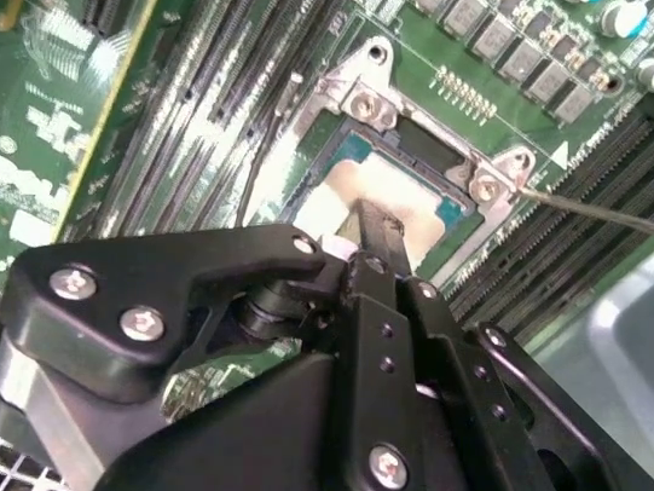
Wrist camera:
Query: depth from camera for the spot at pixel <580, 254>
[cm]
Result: Roughly 16.7 cm.
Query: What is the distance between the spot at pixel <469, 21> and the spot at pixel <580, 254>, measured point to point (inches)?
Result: Roughly 3.6 in.
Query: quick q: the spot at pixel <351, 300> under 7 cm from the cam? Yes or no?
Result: No.
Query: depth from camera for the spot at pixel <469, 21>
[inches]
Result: Roughly 5.0 in.
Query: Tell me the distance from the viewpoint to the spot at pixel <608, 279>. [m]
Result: Roughly 0.172 m.
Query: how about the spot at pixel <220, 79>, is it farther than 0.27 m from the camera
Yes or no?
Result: No.
